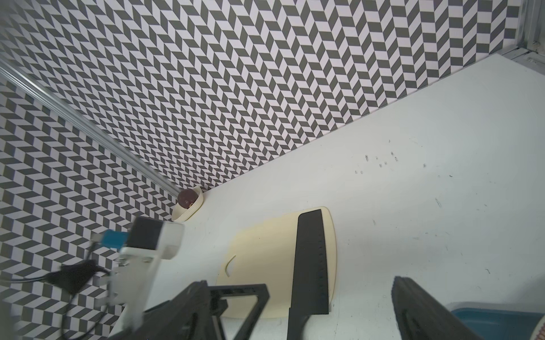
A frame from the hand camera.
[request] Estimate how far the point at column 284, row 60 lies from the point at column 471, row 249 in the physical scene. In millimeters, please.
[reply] About 485 mm.
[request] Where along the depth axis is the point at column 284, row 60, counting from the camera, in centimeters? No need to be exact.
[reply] It's about 48 cm away.
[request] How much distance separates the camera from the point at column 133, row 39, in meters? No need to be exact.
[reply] Close to 0.49 m.
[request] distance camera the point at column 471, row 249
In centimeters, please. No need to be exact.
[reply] About 24 cm from the camera.
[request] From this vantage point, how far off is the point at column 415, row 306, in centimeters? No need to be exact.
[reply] 7 cm.
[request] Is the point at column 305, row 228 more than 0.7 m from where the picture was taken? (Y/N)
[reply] N.
